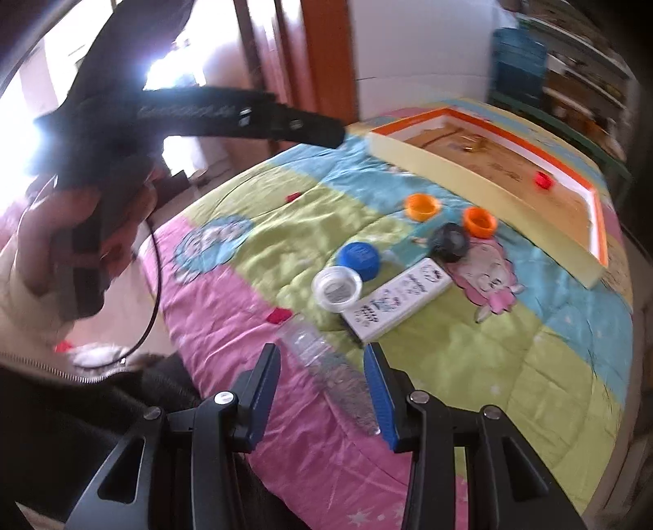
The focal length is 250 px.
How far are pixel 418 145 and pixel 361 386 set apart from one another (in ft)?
1.025

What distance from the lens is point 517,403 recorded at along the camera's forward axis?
0.108 m

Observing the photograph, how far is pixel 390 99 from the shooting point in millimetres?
386

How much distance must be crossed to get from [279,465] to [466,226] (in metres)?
0.227

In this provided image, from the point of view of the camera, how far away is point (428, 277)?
157 mm

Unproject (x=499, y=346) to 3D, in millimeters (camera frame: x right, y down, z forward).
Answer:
(116, 41, 132)

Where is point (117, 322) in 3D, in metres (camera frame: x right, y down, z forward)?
(-0.987, 0.180, 0.890)

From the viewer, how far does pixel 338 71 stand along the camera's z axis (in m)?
0.285

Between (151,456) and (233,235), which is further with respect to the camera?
(233,235)

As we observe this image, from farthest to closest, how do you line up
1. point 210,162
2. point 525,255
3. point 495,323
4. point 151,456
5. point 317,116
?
point 210,162 → point 525,255 → point 495,323 → point 317,116 → point 151,456

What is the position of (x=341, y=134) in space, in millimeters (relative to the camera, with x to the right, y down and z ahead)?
(10, -85, 122)

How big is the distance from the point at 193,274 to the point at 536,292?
28.9 centimetres

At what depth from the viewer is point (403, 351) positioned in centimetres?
14.2

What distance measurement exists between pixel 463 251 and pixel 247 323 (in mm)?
164

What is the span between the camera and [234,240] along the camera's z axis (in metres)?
0.215

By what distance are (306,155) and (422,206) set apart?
173mm

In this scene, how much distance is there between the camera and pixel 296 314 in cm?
16.6

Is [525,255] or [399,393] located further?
[525,255]

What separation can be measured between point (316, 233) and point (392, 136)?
0.194 metres

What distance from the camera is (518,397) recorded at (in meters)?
0.110

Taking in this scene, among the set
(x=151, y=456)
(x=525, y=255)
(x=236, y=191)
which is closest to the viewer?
(x=151, y=456)

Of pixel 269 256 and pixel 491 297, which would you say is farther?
pixel 269 256

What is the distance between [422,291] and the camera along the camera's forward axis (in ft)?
0.498
